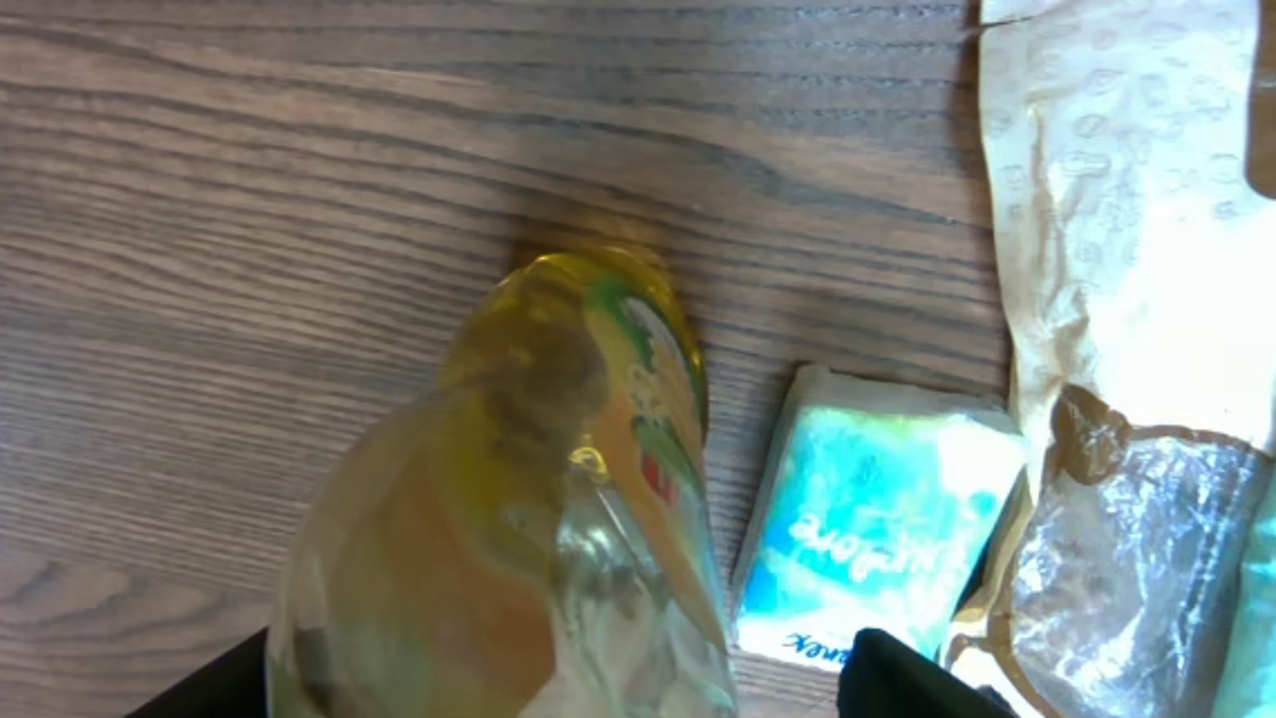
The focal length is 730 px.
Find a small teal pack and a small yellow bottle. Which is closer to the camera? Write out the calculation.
Small teal pack: at (896, 457), depth ~ 16.0 cm
Small yellow bottle: at (498, 634), depth ~ 7.0 cm
Compare the depths: 7.0 < 16.0
Closer: small yellow bottle
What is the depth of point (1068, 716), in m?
0.174
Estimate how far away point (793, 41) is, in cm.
15.8
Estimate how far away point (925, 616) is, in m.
0.174
